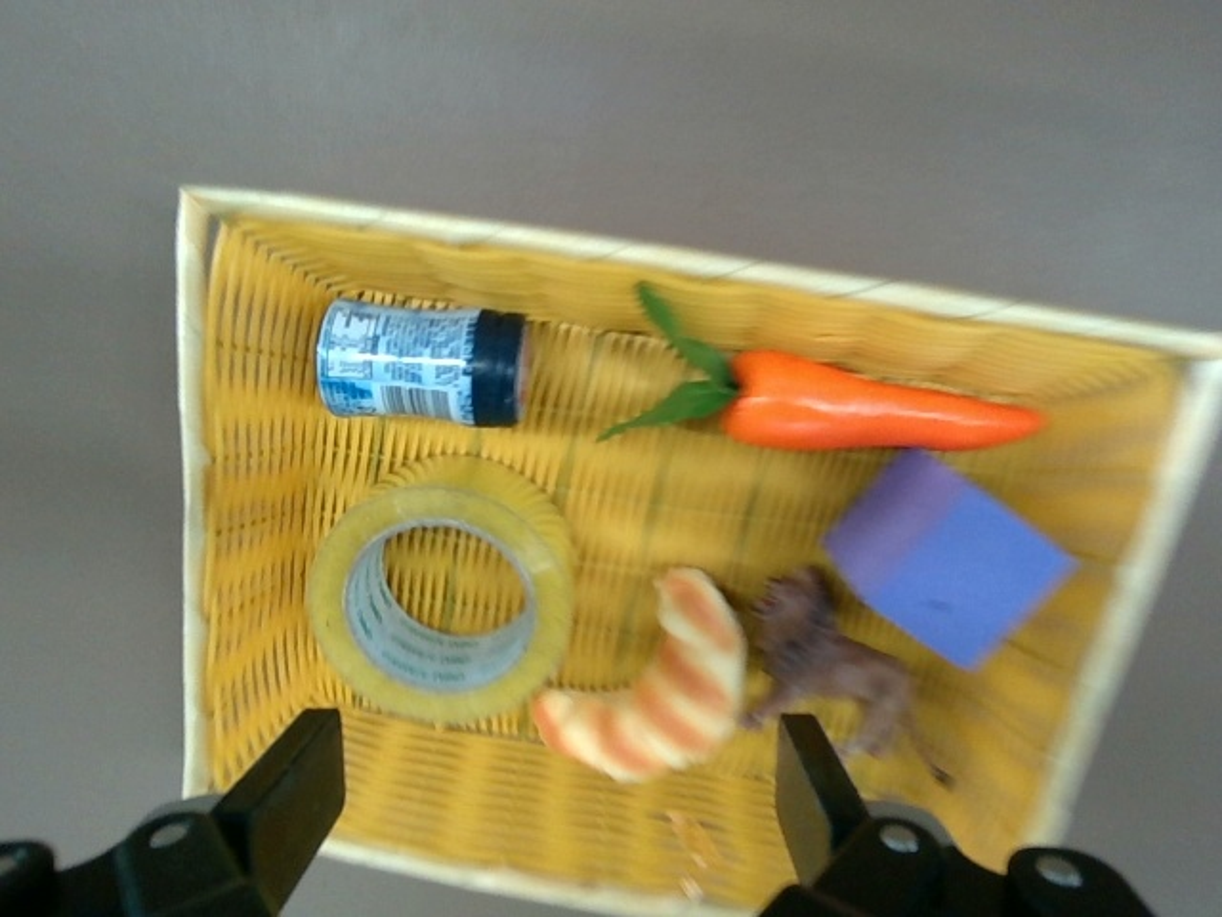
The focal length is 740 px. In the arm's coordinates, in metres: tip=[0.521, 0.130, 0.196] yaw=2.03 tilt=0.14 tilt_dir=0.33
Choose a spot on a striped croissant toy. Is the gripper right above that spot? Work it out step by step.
Striped croissant toy: pixel (663, 725)
Spot straight below the gripper: (595, 485)
Gap right in the picture ~ 0.031 m
Gap up in the picture ~ -0.107 m
Picture right, in the arm's axes = (cos(yaw), sin(yaw)) = (cos(2.03), sin(2.03)) = (-0.443, 0.896)
Picture up, in the arm's axes = (-sin(yaw), cos(yaw)) = (-0.896, -0.443)
Move = gap right * picture right + gap up * picture up = 0.031 * (-0.443, 0.896) + (-0.107) * (-0.896, -0.443) = (0.082, 0.075) m
New position = tip + move = (0.521, 0.130) + (0.082, 0.075) = (0.603, 0.205) m
Distance to move = sqrt(0.082**2 + 0.075**2) = 0.111 m
Lined up (within 0.02 m)? 0.111 >= 0.02, so no
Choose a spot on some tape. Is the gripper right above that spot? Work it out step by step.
Tape: pixel (413, 669)
Spot straight below the gripper: (595, 485)
Gap right in the picture ~ -0.082 m
Gap up in the picture ~ -0.074 m
Picture right, in the arm's axes = (cos(yaw), sin(yaw)) = (cos(2.03), sin(2.03)) = (-0.443, 0.896)
Picture up, in the arm's axes = (-sin(yaw), cos(yaw)) = (-0.896, -0.443)
Move = gap right * picture right + gap up * picture up = -0.082 * (-0.443, 0.896) + (-0.074) * (-0.896, -0.443) = (0.103, -0.041) m
New position = tip + move = (0.521, 0.130) + (0.103, -0.041) = (0.624, 0.089) m
Distance to move = sqrt(0.103**2 + (-0.041)**2) = 0.111 m
Lined up (within 0.02 m)? 0.111 >= 0.02, so no
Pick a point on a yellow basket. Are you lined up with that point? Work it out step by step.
Yellow basket: pixel (472, 807)
Spot straight below the gripper: (595, 485)
Gap right in the picture ~ -0.062 m
Gap up in the picture ~ -0.155 m
Picture right, in the arm's axes = (cos(yaw), sin(yaw)) = (cos(2.03), sin(2.03)) = (-0.443, 0.896)
Picture up, in the arm's axes = (-sin(yaw), cos(yaw)) = (-0.896, -0.443)
Move = gap right * picture right + gap up * picture up = -0.062 * (-0.443, 0.896) + (-0.155) * (-0.896, -0.443) = (0.166, 0.013) m
New position = tip + move = (0.521, 0.130) + (0.166, 0.013) = (0.687, 0.143) m
Distance to move = sqrt(0.166**2 + 0.013**2) = 0.167 m
Lined up (within 0.02 m)? 0.167 >= 0.02, so no
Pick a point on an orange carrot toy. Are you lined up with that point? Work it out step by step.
Orange carrot toy: pixel (778, 400)
Spot straight below the gripper: (595, 485)
Gap right in the picture ~ 0.076 m
Gap up in the picture ~ 0.047 m
Picture right, in the arm's axes = (cos(yaw), sin(yaw)) = (cos(2.03), sin(2.03)) = (-0.443, 0.896)
Picture up, in the arm's axes = (-sin(yaw), cos(yaw)) = (-0.896, -0.443)
Move = gap right * picture right + gap up * picture up = 0.076 * (-0.443, 0.896) + 0.047 * (-0.896, -0.443) = (-0.076, 0.047) m
New position = tip + move = (0.521, 0.130) + (-0.076, 0.047) = (0.445, 0.177) m
Distance to move = sqrt((-0.076)**2 + 0.047**2) = 0.089 m
Lined up (within 0.02 m)? 0.089 >= 0.02, so no
